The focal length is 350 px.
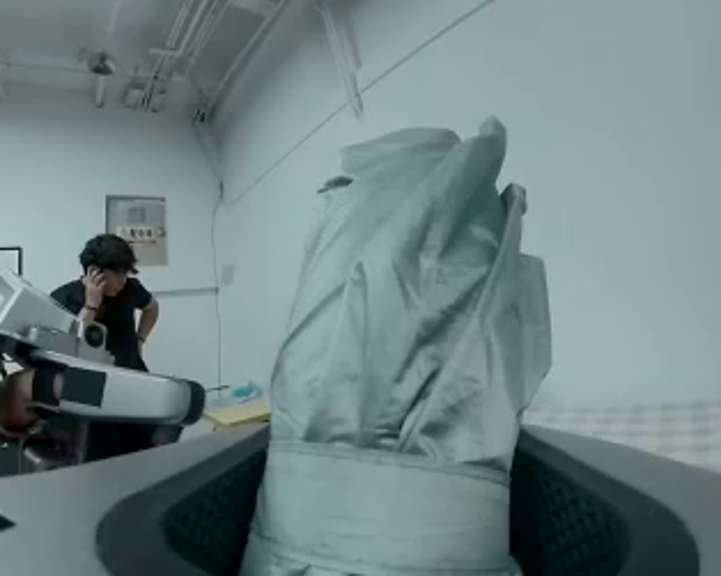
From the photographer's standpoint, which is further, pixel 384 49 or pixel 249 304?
pixel 249 304

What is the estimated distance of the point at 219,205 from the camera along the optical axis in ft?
9.973

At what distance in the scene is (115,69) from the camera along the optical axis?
1.894 meters

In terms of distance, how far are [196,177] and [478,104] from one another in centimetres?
271.7

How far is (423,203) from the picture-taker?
3.95 inches

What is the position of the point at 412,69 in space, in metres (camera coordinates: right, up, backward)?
(0.218, 0.953, -1.324)

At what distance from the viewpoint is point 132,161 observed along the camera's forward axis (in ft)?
8.460

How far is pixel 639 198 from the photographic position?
76.4cm

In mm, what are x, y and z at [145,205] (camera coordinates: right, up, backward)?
(-1832, 670, -2643)

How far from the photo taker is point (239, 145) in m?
2.672

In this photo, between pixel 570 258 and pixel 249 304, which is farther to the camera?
pixel 249 304

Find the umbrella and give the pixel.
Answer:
(402, 405)

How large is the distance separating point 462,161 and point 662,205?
3.297ft

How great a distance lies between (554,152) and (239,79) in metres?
2.684

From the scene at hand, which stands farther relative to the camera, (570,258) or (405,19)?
(405,19)

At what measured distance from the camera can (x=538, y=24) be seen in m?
0.896

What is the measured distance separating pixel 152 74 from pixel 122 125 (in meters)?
0.552

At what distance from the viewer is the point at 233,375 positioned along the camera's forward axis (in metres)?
2.880
